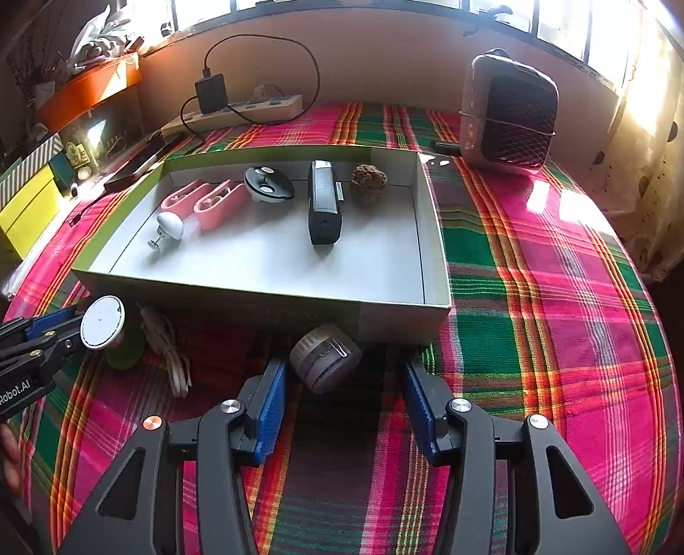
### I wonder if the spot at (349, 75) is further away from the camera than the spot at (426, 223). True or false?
true

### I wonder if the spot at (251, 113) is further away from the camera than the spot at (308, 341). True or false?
true

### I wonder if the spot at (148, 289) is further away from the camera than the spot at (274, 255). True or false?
false

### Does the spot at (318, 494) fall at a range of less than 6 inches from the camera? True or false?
true

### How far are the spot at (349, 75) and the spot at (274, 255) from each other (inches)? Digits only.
16.3

